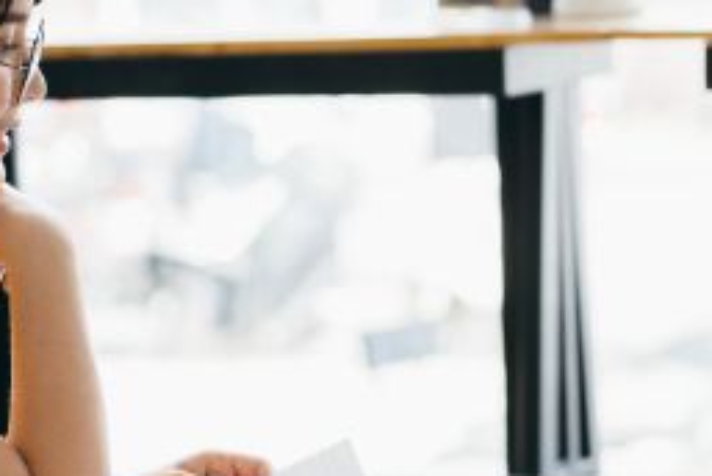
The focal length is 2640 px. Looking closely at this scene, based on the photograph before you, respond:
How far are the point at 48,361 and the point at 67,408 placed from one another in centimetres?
5

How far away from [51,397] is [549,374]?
5.64ft

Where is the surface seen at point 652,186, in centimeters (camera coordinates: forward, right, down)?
(374, 42, -7)

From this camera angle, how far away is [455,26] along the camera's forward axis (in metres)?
3.48

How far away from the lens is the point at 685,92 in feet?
12.2

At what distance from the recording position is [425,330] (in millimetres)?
3875

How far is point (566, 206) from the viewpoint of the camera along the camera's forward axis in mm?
3710

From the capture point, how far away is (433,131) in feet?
12.6

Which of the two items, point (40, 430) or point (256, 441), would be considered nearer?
point (40, 430)

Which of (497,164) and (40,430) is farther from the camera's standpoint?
(497,164)

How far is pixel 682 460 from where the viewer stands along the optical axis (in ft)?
12.3

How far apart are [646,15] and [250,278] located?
2.49 ft

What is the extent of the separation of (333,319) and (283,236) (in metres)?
0.15

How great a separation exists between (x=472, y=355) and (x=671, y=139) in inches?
17.2

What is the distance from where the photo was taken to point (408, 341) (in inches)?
153

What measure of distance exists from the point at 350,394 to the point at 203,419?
9.3 inches

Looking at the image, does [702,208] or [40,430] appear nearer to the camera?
[40,430]

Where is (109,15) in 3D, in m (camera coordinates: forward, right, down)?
(4.06, -0.38, -0.34)

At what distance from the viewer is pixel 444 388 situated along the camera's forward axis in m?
3.88

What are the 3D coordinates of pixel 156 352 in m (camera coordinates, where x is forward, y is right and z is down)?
(4.02, -0.30, 0.18)

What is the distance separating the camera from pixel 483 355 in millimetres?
3852
